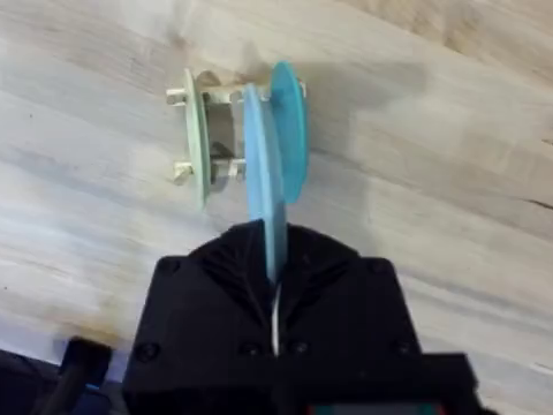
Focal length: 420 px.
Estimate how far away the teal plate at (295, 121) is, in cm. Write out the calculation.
Real size ~ 10.5 cm
Edges: (283, 61), (296, 199)
Size in the image = sqrt((296 - 283)**2 + (199 - 61)**2) = 139 px
Distance = focal length * real size / size in the image = 420 * 10.5 / 139 = 31.7 cm
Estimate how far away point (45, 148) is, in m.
0.403
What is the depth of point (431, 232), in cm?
44.3
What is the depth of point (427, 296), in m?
0.462
